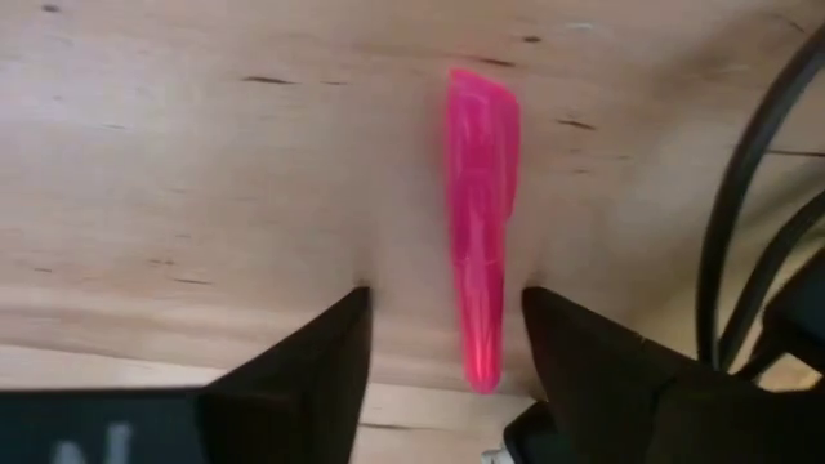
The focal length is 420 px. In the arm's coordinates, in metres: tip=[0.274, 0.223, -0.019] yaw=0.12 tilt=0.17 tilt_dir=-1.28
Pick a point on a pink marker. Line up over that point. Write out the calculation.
Pink marker: at (482, 105)
Where the gripper would land: (454, 308)
Offset right in the image ≈ 0.001 m
Offset up in the image ≈ 0.054 m
Image right, in the arm's axes = (cos(yaw), sin(yaw)) = (cos(0.12), sin(0.12)) = (0.993, 0.120)
Image up, in the arm's axes = (-sin(yaw), cos(yaw)) = (-0.120, 0.993)
Move = offset right · image right + offset up · image up = 0.001 · (0.993, 0.120) + 0.054 · (-0.120, 0.993) = (-0.005, 0.054) m
New position = tip + move = (0.274, 0.223) + (-0.005, 0.054) = (0.269, 0.277) m
Distance to move = √((-0.005)² + 0.054²) = 0.054 m
Lined up before the move (within 0.02 m)? 0.054 ≥ 0.02, so no
